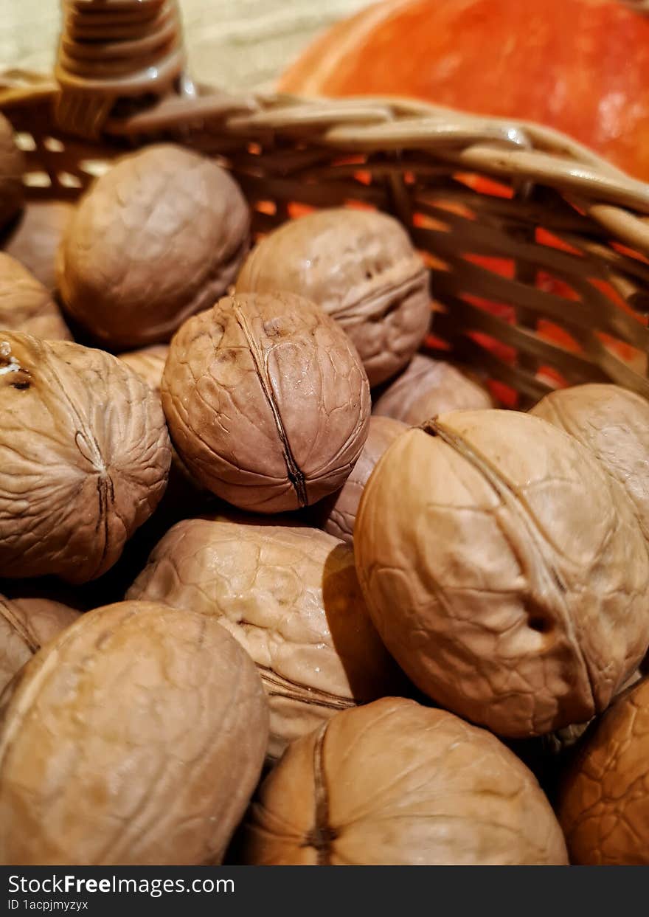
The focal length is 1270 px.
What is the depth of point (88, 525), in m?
0.170
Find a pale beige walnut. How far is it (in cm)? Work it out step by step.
Position in the image: (400, 797)
Endpoints: (259, 791), (546, 800)
Apparent span = sqrt((546 - 259)**2 + (800 - 791)**2) = 287 px
Real span ~ 3.4 cm
Distance from the camera = focal length * real span / apparent span = 1270 * 3.4 / 287 = 15.0 cm
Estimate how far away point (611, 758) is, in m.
0.159
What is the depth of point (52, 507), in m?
0.166
